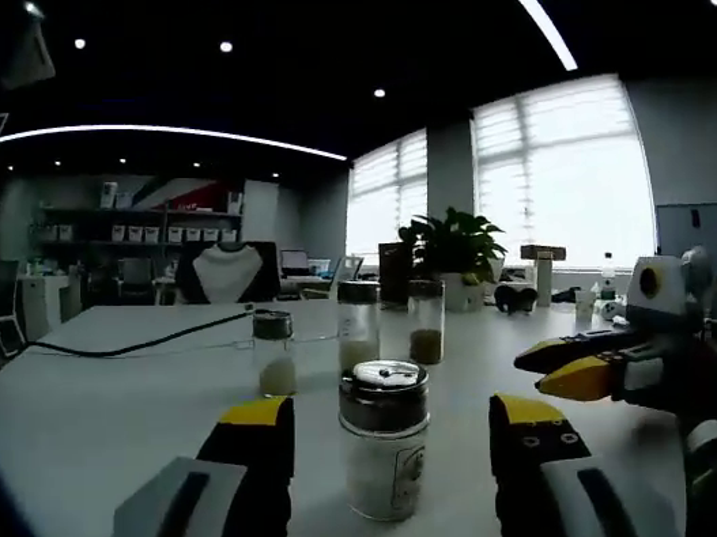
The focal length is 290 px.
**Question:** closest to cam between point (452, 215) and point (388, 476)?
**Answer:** Point (388, 476).

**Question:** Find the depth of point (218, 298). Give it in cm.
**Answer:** Close to 105.5 centimeters.

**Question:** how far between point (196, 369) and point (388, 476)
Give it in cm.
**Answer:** It comes to 32.7 centimeters.

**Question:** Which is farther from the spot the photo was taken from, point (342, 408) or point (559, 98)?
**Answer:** Point (559, 98), it's more distant.

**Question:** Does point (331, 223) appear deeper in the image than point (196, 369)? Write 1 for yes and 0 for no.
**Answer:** 1

